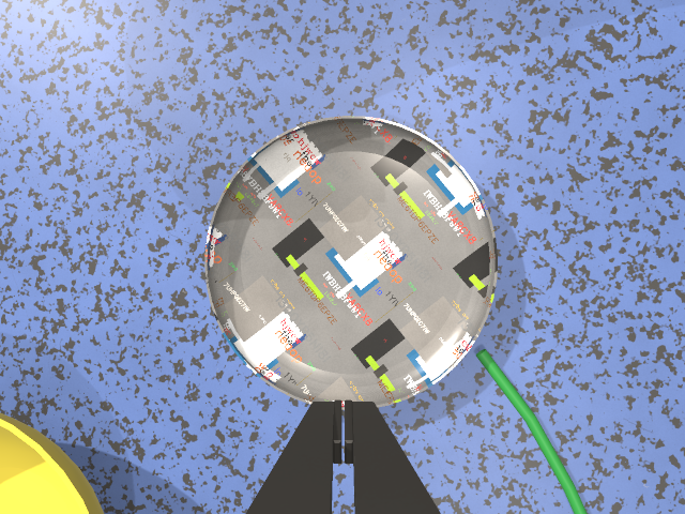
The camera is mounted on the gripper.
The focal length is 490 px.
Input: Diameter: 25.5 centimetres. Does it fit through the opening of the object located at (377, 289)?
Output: No
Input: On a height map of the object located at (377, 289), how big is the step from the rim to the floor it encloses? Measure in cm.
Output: 1.3
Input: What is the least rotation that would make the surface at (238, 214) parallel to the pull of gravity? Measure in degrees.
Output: 62
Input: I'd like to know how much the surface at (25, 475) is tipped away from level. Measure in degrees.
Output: 0
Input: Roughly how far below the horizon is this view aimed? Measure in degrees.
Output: 84
